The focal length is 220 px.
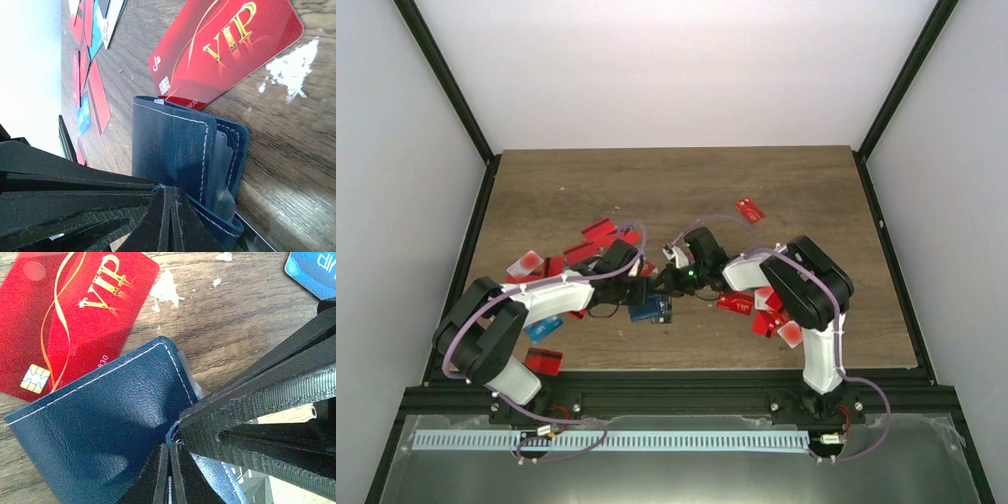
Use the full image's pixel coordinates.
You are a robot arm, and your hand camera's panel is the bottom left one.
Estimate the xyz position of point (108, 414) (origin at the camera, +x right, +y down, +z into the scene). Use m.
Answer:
(-0.024, 0.015, 0.087)

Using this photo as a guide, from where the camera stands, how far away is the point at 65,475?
8.5cm

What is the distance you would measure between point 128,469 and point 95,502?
0.060ft

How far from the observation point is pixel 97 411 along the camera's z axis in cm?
8.6

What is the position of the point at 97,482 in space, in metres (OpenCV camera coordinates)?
(-0.029, 0.043, 0.088)

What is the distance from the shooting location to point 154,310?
111 millimetres

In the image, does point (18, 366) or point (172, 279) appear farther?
point (172, 279)

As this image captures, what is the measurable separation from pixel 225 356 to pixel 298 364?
0.06 m

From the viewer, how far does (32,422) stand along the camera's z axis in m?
0.08

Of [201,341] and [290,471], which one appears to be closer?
[290,471]

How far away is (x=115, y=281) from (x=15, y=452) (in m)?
0.09

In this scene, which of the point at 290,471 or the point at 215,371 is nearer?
the point at 290,471

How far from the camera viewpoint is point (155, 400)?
9.3 cm

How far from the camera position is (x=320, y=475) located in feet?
0.24

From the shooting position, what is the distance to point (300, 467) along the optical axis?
0.08m

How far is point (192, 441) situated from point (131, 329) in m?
0.06

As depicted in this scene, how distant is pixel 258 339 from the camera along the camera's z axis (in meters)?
0.13
